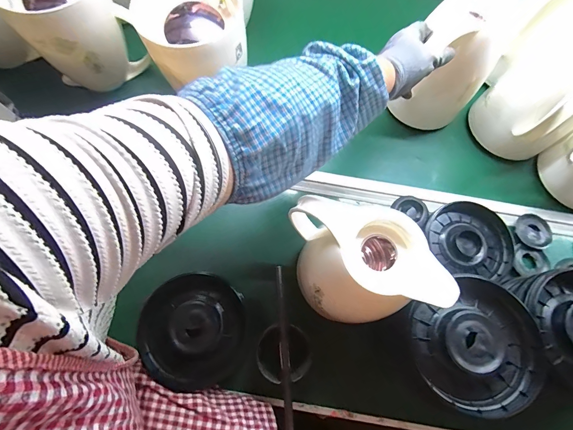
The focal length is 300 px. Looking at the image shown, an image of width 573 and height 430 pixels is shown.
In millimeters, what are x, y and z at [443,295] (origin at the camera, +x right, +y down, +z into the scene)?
(150, 77, 292)

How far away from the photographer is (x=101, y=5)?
0.446 metres

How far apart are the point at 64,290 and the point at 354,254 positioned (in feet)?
0.798

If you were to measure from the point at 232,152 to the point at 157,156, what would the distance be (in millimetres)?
62

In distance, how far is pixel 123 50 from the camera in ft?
1.734

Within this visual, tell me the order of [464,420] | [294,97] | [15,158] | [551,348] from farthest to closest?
[464,420], [551,348], [294,97], [15,158]

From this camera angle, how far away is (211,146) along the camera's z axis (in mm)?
230

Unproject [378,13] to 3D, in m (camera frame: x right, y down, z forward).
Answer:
(0.220, -0.481, 0.724)

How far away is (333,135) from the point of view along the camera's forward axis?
0.325 m

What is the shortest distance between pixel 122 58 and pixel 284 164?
444 millimetres

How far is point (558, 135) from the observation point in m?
0.504

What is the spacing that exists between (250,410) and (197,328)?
5.01 inches

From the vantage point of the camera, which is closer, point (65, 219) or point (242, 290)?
point (65, 219)

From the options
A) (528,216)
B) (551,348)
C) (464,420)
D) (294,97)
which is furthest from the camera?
(528,216)

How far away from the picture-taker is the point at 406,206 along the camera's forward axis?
1.707ft

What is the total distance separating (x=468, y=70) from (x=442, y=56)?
0.086 m

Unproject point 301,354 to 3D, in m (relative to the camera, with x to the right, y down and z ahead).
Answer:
(0.021, 0.203, 0.443)

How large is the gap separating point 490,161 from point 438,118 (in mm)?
144

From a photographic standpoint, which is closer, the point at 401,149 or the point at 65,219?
the point at 65,219

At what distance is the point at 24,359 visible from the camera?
0.143 meters

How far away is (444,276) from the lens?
0.977 ft

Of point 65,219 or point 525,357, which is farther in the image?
point 525,357

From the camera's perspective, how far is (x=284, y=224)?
0.520 meters
